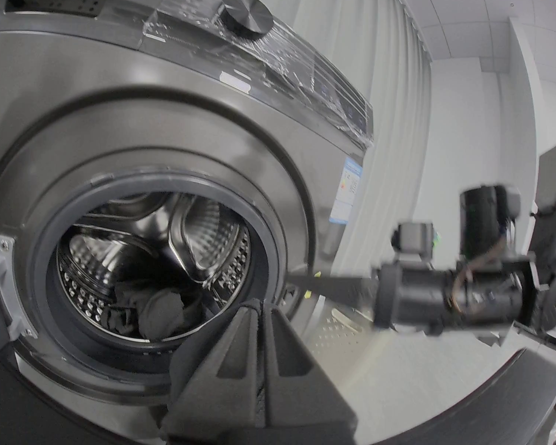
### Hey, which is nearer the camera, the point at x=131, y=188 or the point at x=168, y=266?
point at x=131, y=188

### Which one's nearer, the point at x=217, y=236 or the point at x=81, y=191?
point at x=81, y=191

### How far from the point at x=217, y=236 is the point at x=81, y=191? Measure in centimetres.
45.7

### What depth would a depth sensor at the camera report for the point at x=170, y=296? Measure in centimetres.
31.7

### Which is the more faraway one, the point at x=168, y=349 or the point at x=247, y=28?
point at x=168, y=349

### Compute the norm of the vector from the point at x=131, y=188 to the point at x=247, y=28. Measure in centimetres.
18.2

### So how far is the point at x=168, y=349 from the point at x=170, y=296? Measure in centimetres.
9.9

